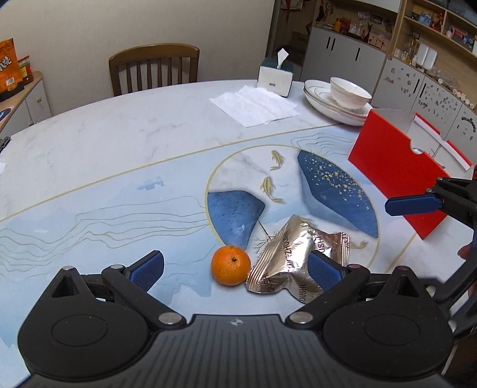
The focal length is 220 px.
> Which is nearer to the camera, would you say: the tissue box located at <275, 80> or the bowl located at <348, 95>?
the bowl
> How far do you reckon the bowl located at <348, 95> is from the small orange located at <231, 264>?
approx. 46.2 cm
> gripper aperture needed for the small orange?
approx. 3.6 cm
